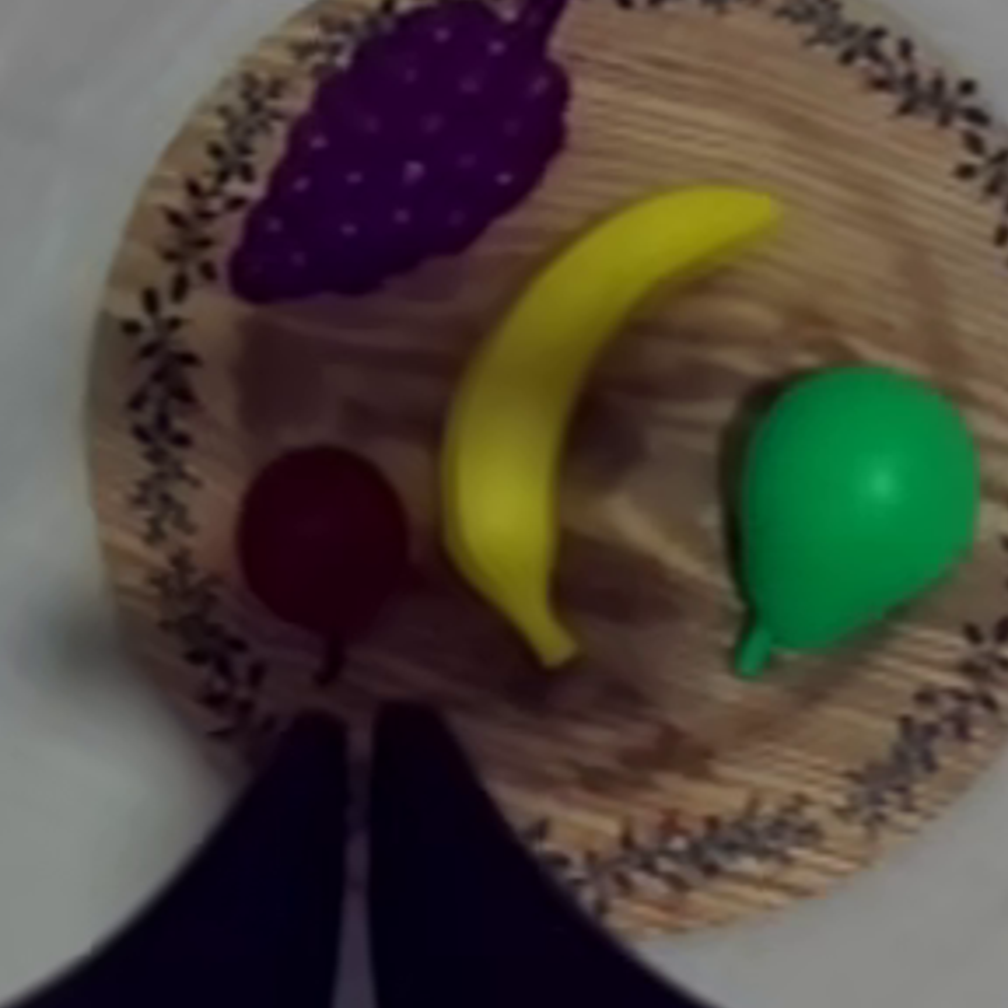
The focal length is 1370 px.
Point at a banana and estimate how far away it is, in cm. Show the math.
Pixel: (502, 432)
Endpoints: (480, 596), (668, 190)
Apparent span = sqrt((668 - 480)^2 + (596 - 190)^2) = 447 px
Actual span ≈ 12.4 cm
Distance from the camera = focal length * actual span / apparent span = 1370 * 12.4 / 447 = 38.0 cm
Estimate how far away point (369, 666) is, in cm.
39.0
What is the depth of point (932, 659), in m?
0.37
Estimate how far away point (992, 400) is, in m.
0.38
